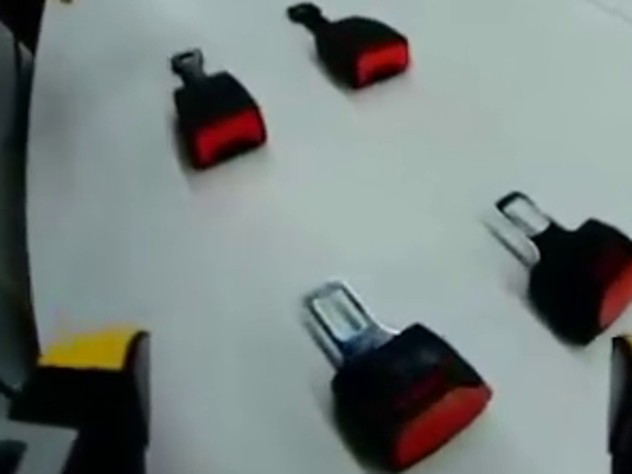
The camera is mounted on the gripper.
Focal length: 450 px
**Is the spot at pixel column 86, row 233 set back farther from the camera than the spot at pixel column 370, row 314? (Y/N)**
Y.

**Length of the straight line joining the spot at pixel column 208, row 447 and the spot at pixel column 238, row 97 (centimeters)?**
20.1

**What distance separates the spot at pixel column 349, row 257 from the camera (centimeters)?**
22.8

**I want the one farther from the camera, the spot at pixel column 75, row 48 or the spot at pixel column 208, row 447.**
spot at pixel column 75, row 48

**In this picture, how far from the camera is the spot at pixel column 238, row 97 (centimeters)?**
27.1

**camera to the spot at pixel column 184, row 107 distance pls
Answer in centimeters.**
27.0

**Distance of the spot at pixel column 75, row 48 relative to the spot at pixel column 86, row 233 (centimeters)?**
27.7

